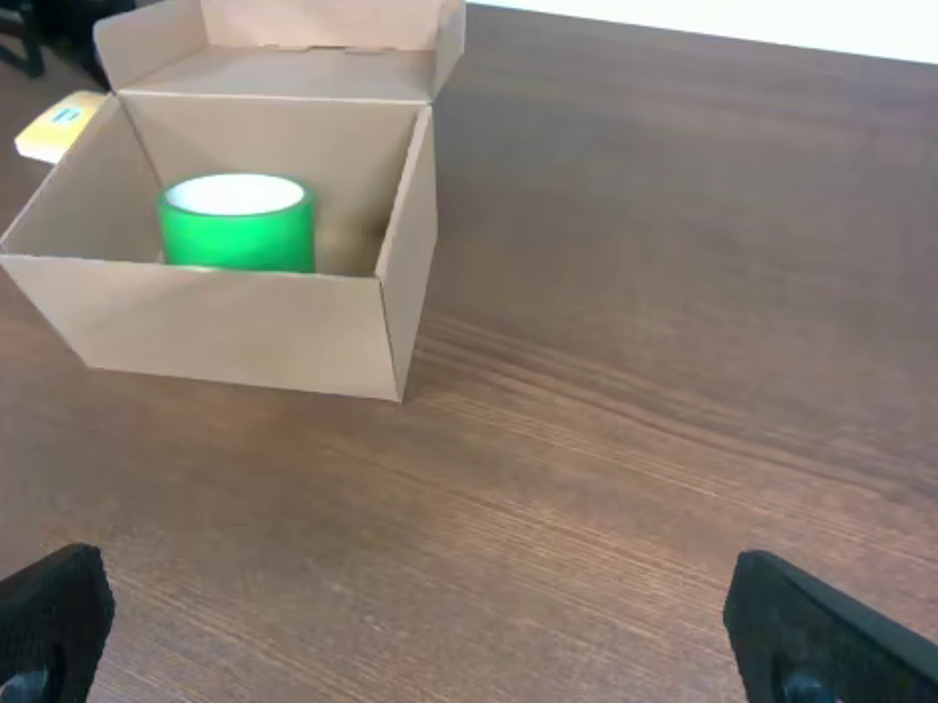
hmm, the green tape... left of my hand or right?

left

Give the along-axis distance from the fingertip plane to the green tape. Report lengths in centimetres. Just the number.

26.2

